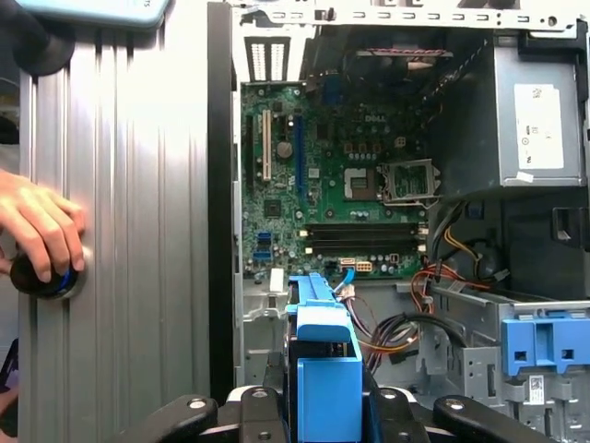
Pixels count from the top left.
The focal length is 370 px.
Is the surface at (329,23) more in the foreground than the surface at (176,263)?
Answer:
yes
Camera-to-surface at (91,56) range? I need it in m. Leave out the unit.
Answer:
0.470
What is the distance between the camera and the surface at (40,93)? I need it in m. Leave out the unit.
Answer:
0.465
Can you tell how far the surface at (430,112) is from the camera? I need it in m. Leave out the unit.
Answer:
0.460
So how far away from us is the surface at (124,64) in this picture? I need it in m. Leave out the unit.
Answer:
0.471
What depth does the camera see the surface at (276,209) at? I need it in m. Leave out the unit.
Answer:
0.454
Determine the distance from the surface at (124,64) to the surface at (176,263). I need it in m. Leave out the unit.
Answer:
0.268
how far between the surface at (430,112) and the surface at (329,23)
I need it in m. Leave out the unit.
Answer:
0.209
